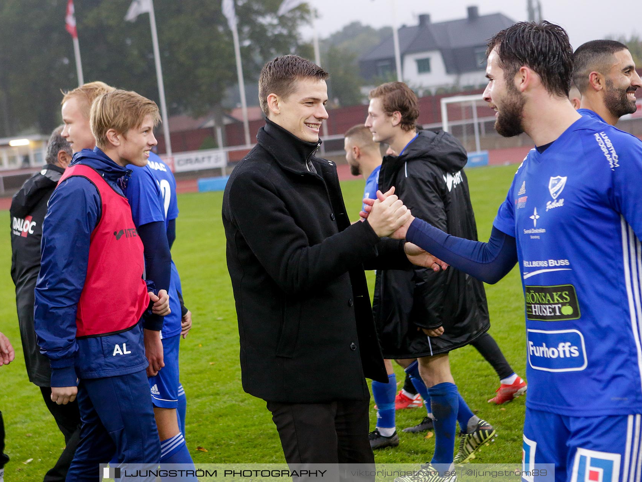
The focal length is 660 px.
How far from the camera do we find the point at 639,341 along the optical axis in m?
2.19

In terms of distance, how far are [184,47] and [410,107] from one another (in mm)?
47215

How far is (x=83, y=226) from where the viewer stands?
2.87 meters

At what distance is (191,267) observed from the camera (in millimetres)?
12225

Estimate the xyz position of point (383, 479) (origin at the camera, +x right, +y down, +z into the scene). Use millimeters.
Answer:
(396, 1508, 4180)

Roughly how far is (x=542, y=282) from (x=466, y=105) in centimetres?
3542

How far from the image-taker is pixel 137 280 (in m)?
3.09

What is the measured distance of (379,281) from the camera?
423 cm

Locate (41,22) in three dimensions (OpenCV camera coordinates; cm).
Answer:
(-2123, -1660, 5057)

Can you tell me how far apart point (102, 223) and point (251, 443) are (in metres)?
2.57

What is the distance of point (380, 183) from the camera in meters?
4.20

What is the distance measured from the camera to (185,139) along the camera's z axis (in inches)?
1882

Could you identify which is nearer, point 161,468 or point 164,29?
point 161,468

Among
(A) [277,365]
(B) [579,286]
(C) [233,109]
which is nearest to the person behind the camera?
(B) [579,286]

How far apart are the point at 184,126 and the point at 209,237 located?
178ft

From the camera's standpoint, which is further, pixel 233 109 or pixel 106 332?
pixel 233 109

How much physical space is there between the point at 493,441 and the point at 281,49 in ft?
161

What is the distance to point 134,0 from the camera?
3481 cm

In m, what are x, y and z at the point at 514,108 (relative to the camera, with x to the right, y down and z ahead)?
(0.72, -0.49, 2.45)

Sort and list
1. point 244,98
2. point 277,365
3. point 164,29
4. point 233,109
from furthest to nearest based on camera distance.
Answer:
1. point 233,109
2. point 164,29
3. point 244,98
4. point 277,365

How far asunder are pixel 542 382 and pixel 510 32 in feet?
4.21

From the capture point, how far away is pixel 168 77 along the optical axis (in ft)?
162

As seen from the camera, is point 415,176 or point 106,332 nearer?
point 106,332
